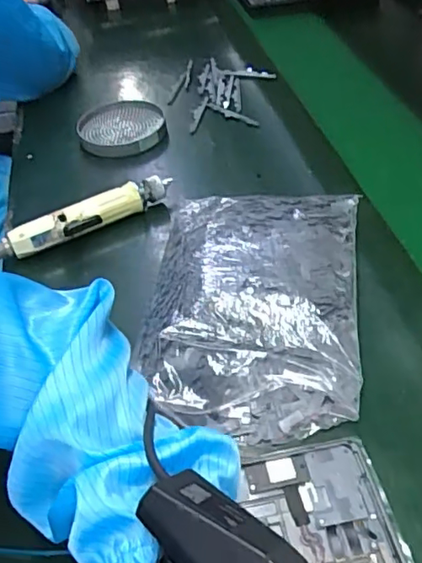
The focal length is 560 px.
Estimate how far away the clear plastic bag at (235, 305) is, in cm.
48.8
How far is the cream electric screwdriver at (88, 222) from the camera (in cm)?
57.9
